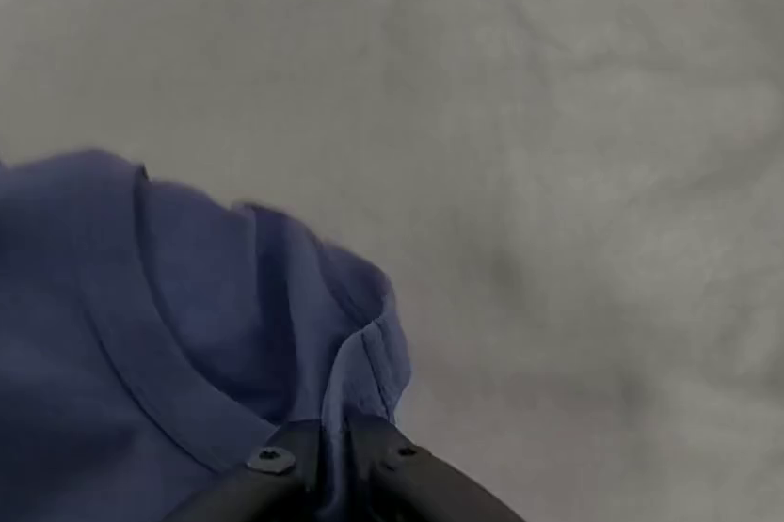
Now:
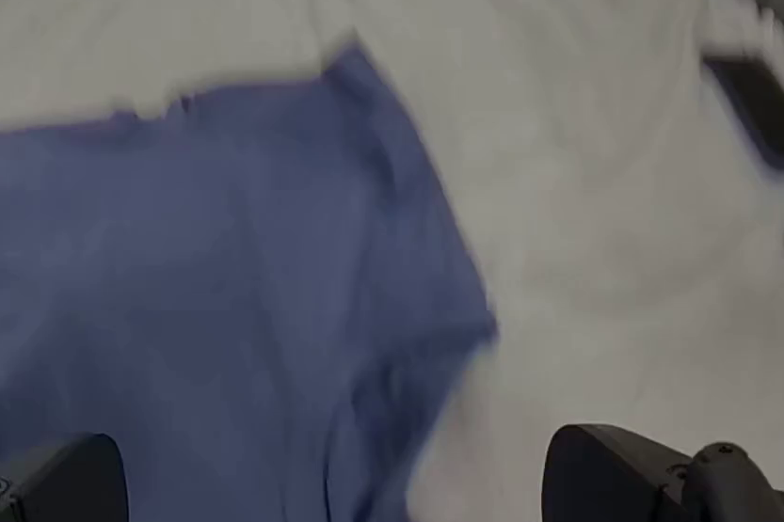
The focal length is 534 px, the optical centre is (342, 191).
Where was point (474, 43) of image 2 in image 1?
out of view
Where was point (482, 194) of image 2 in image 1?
[718, 214]
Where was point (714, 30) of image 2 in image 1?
out of view
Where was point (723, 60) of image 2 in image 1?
out of view
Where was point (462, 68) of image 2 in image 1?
out of view
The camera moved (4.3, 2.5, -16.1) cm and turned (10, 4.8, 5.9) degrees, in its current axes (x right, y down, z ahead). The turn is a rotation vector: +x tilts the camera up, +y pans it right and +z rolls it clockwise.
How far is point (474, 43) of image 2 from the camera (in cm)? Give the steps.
In image 1: out of view, so can't triangulate
Depth ≈ 48.1 cm
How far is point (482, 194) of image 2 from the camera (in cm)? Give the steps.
In image 1: (718, 214)
Lens distortion: too large to triangulate
Depth ≈ 34.8 cm
